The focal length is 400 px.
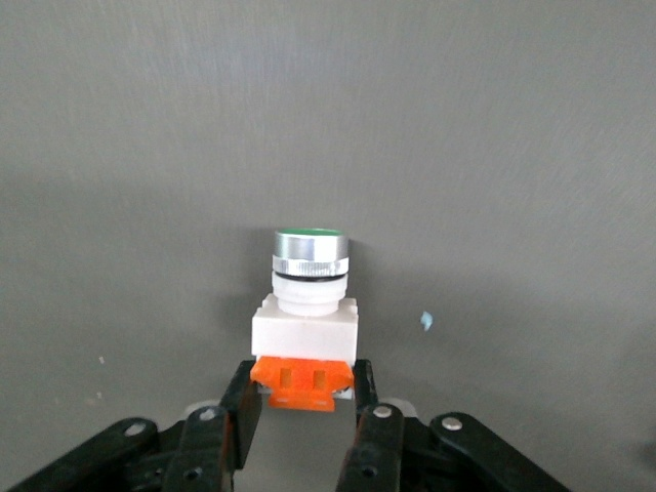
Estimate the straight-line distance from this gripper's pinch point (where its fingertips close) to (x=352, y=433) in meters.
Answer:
0.036

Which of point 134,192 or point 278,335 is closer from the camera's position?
point 278,335

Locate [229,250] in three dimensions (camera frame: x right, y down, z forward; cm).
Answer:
(-4.3, 0.0, 16.9)

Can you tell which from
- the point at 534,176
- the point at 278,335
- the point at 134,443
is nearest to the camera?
the point at 134,443

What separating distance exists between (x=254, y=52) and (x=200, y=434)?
0.136 metres

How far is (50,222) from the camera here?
16.8cm

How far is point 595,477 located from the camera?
186mm

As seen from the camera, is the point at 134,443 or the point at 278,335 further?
the point at 278,335

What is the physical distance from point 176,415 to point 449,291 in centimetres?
13.6

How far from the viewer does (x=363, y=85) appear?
0.513 feet

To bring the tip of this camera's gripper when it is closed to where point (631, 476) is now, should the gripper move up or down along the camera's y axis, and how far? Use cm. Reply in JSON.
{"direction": "down", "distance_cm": 4.4}

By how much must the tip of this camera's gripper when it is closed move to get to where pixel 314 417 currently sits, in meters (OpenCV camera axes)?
(0.003, 0.015, 0.018)

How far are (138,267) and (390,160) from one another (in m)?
0.116

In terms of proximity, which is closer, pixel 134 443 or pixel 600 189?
pixel 134 443

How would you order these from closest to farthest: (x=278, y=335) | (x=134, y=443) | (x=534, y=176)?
(x=134, y=443) → (x=278, y=335) → (x=534, y=176)

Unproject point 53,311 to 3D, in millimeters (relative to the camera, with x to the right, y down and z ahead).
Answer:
(-123, 27, 175)

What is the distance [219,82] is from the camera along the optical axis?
0.157 m

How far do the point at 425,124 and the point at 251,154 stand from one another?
0.071 m

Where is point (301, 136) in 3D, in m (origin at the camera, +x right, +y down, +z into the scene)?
(-0.012, -0.046, 0.160)

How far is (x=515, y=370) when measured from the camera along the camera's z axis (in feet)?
0.581

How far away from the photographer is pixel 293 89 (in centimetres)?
15.7

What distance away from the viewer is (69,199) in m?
0.166

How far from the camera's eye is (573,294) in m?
0.171

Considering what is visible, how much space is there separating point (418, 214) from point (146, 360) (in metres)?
0.137

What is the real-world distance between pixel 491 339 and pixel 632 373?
0.219 feet

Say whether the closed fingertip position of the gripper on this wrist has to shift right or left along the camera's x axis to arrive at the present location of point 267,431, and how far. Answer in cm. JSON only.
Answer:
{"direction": "left", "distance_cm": 1.9}

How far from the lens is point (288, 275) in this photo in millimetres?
143
